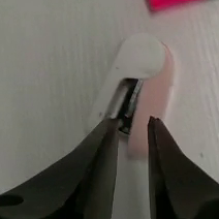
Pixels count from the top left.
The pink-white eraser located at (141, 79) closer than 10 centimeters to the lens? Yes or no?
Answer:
no
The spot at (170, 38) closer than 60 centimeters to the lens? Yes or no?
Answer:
yes
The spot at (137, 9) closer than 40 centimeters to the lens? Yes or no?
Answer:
yes
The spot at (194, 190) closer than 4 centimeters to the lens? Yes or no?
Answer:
no
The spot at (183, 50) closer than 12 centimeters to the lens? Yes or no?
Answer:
no
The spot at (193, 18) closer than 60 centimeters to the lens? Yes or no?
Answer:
yes
